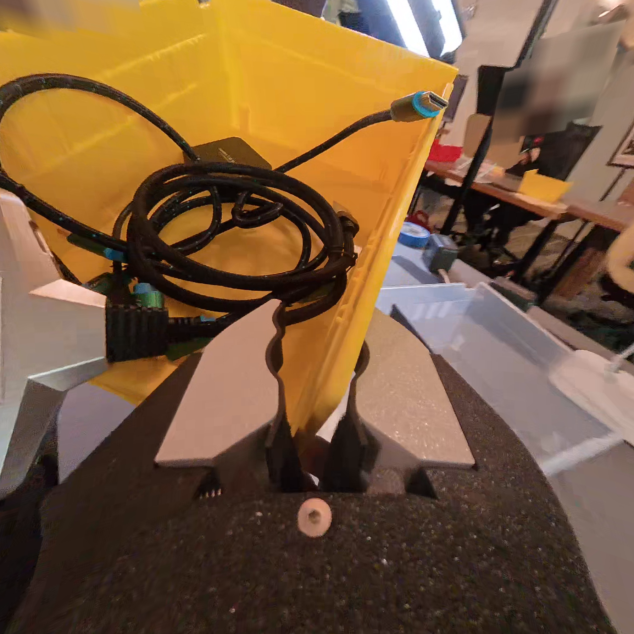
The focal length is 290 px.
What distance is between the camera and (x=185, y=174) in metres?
0.195

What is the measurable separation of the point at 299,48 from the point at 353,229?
6.86 inches

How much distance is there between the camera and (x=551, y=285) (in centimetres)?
171.9

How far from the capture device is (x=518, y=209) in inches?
61.08

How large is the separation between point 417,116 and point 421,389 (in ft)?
0.589

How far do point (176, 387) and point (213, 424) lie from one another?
0.019 metres

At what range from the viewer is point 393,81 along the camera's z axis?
236 mm

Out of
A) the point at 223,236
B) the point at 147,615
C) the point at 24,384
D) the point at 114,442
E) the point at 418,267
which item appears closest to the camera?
the point at 147,615

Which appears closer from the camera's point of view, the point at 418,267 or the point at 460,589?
the point at 460,589

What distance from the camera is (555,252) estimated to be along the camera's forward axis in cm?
315.5

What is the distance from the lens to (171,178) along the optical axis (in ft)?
0.618

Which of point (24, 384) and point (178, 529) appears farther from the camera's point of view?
point (24, 384)

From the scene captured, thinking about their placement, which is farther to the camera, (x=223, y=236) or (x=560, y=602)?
(x=223, y=236)

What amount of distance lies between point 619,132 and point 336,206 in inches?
231.62

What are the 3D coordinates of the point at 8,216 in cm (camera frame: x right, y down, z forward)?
(-10.5, -3.4, 9.9)

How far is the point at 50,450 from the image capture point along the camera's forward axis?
0.245 meters

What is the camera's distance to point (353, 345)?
3.68 inches

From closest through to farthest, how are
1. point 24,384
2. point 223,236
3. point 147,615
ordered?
1. point 147,615
2. point 24,384
3. point 223,236

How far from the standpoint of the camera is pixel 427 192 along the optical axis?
2561 millimetres

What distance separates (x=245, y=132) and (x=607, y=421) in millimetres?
563

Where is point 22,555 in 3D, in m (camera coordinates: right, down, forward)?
(-0.210, 0.170, 0.204)

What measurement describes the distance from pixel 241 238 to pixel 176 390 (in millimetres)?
170

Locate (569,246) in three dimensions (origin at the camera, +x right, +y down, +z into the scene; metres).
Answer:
(2.149, -0.601, 2.405)
